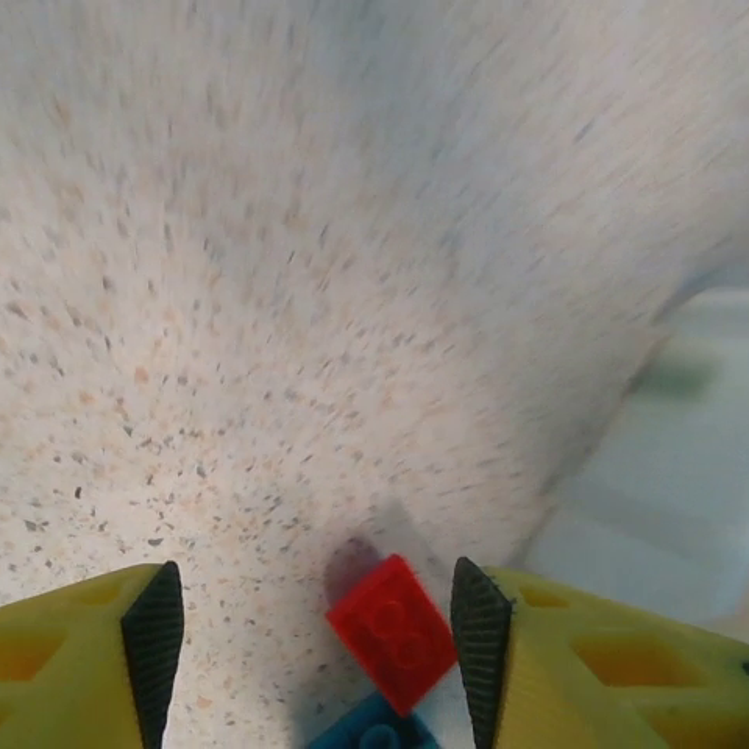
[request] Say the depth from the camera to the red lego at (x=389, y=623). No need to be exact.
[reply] 8 in
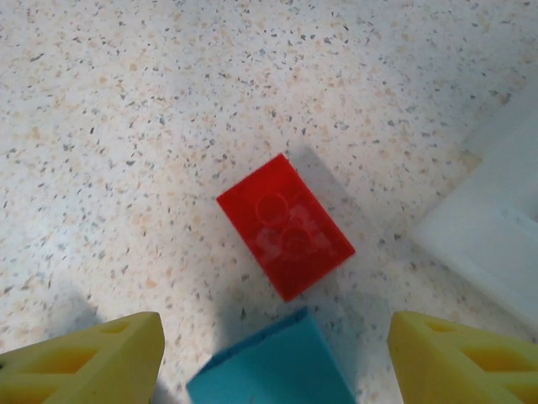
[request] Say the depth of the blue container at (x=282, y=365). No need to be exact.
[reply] 4 in
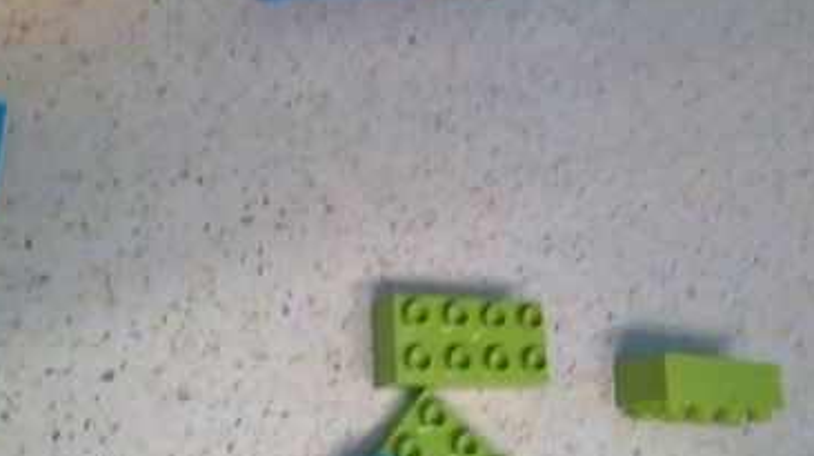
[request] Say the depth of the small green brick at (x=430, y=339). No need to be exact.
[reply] 12 in
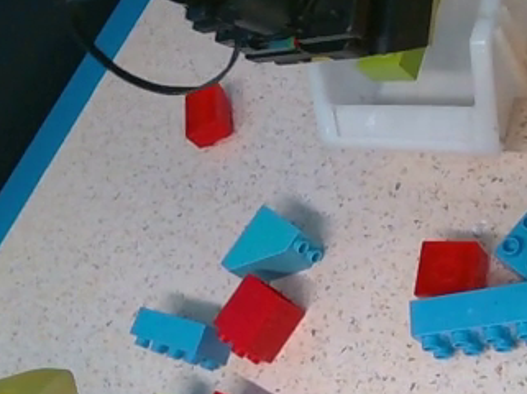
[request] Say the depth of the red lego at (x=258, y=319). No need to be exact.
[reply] 15 in
